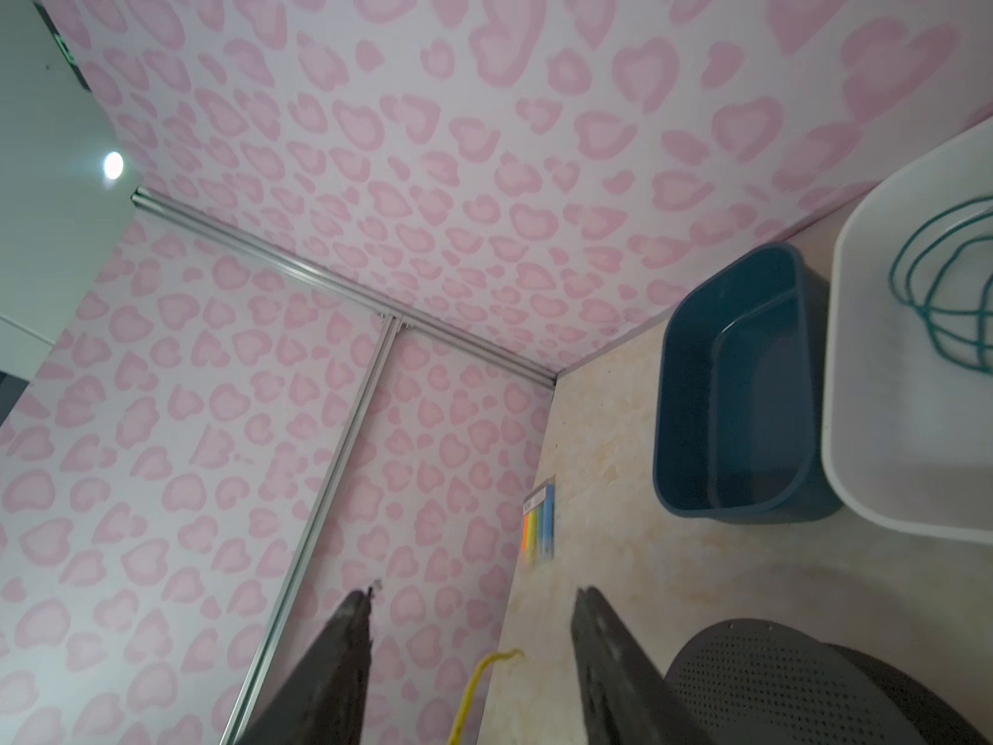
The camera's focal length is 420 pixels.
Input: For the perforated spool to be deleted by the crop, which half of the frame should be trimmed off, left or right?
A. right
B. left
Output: A
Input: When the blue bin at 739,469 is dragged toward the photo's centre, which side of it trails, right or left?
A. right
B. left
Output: A
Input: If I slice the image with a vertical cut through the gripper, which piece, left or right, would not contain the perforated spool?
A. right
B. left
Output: B
